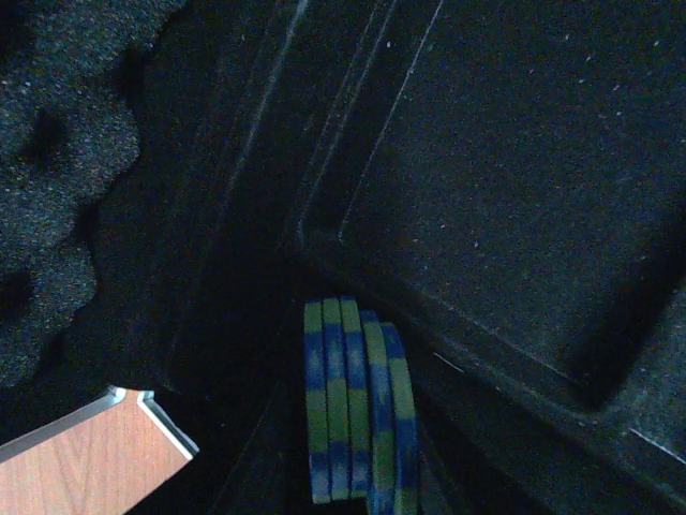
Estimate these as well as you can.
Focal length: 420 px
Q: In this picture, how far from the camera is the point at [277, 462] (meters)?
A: 0.083
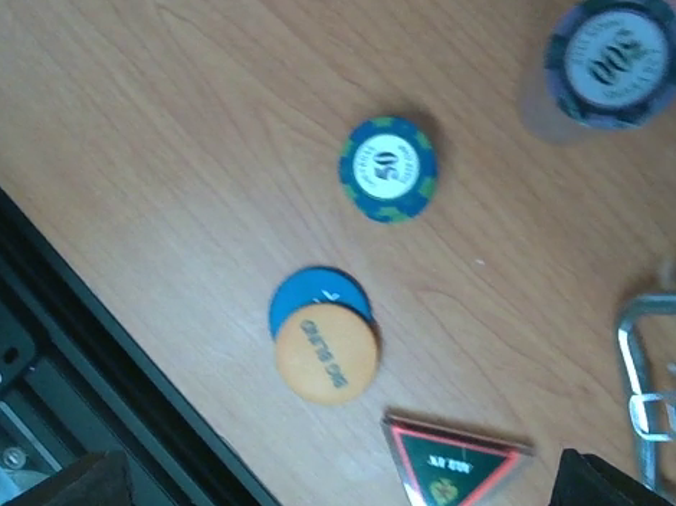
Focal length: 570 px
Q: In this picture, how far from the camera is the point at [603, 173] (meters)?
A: 0.235
